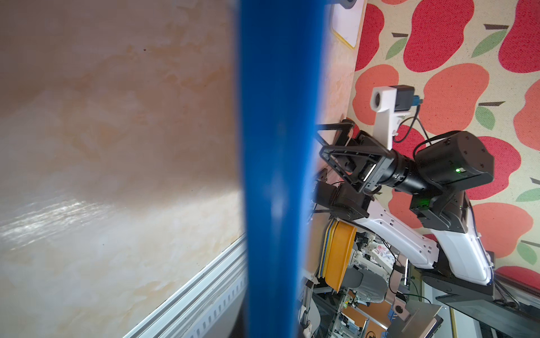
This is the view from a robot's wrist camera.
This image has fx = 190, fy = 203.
**Question:** Which of the two, the spot at (x=105, y=306) or the spot at (x=98, y=163), is further from the camera?
**Answer:** The farther one is the spot at (x=105, y=306).

**Question:** Depth estimate for the spot at (x=331, y=230), please.
**Answer:** It's about 836 mm away.

**Question:** Ranking the spot at (x=348, y=211) and the spot at (x=461, y=139) by distance from the camera, which comes out farther?
**Answer:** It would be the spot at (x=348, y=211).

**Question:** Who's closer to the camera, the spot at (x=468, y=24) or the spot at (x=450, y=135)?
**Answer:** The spot at (x=450, y=135) is closest.

**Question:** How far off is the spot at (x=98, y=163) from the spot at (x=348, y=211)?
**Answer:** Close to 477 mm.

